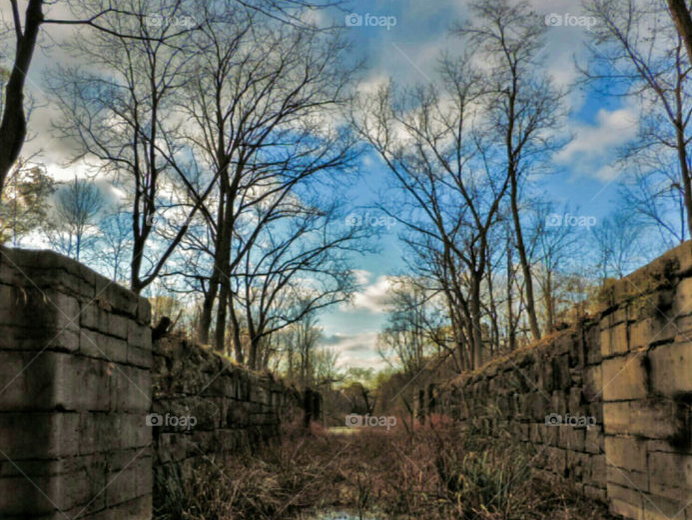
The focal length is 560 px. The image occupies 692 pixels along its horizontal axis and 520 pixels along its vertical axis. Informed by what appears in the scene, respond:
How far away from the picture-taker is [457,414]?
49.0 ft

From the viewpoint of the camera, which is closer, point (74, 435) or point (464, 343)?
point (74, 435)

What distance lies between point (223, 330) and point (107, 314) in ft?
40.8

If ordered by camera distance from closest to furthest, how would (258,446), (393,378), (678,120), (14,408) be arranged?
1. (14,408)
2. (258,446)
3. (678,120)
4. (393,378)

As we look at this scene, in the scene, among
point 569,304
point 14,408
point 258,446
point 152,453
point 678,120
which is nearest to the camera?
point 14,408

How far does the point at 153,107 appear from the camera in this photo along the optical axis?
15.9m

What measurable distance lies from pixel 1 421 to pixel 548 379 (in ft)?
21.3

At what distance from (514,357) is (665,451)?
17.0 ft

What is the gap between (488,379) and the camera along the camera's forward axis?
12.0m

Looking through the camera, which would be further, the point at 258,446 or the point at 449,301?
the point at 449,301

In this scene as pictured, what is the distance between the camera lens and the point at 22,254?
4.15 m

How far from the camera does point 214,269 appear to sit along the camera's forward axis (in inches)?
664

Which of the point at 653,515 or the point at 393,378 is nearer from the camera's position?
the point at 653,515

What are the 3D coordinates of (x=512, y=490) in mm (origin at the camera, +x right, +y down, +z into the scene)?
(1594, 2205, 5287)

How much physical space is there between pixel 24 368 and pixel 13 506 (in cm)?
90

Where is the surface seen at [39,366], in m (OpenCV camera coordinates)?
(-2.15, 0.75, 3.95)

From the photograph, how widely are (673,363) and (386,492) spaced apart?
10.5ft

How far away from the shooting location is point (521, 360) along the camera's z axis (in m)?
9.23

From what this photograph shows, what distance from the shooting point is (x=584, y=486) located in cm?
640

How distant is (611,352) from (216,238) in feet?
46.6

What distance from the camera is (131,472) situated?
5121 millimetres

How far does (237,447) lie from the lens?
9.14 m

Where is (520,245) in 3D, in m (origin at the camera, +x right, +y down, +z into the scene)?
(5.17, -0.41, 16.64)
